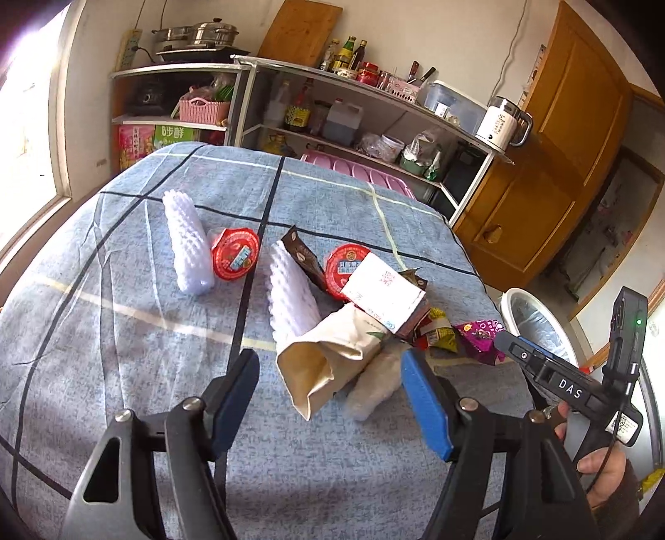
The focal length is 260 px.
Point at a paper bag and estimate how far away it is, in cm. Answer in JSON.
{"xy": [324, 359], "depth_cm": 14.4}
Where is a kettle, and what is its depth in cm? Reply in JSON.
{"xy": [499, 124], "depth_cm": 68.9}
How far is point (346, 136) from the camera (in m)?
1.090
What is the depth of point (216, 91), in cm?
72.0
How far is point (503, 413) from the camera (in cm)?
19.2
